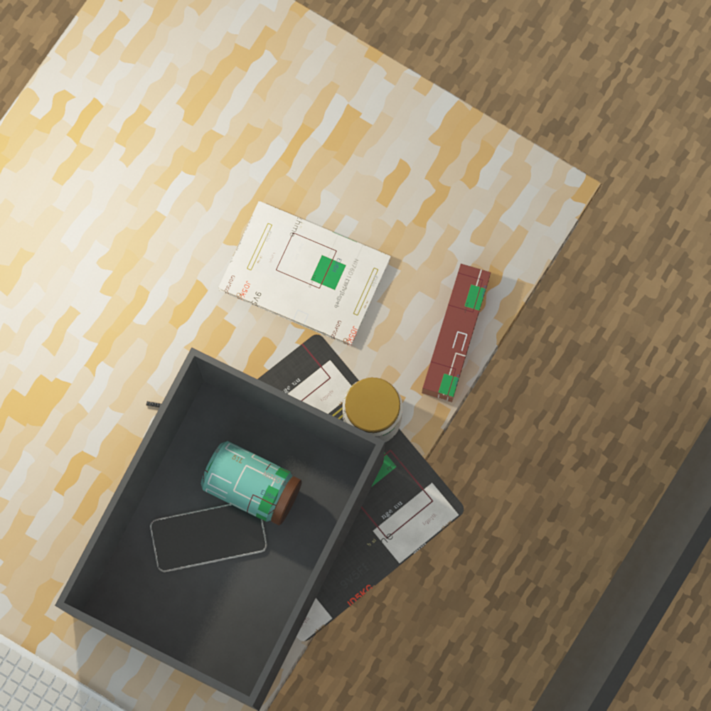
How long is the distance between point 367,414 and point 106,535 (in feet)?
1.321

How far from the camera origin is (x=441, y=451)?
359.9 centimetres

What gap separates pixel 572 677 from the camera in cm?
297.7

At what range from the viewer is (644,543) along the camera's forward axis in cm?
325.1

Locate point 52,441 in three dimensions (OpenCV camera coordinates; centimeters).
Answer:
(-44.4, 12.7, 281.5)

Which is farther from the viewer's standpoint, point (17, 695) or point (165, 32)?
point (165, 32)

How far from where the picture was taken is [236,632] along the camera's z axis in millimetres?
2749

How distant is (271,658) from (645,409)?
126.9 cm

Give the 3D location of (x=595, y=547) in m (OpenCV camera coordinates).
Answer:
(0.444, 0.355, 3.558)

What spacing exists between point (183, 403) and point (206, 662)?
37.1cm

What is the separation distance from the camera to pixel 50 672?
2.727 m

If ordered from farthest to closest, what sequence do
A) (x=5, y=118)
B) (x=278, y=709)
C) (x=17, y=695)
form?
(x=278, y=709) > (x=5, y=118) > (x=17, y=695)

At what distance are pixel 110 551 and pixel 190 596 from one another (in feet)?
0.435

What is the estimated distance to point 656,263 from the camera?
3679 mm

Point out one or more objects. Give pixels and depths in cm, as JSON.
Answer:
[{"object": "jar", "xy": [250, 483], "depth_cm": 271.4}]

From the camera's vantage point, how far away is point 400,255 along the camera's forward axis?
287.6 centimetres

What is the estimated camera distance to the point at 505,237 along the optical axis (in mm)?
2882

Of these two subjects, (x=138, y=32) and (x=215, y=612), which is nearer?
(x=215, y=612)
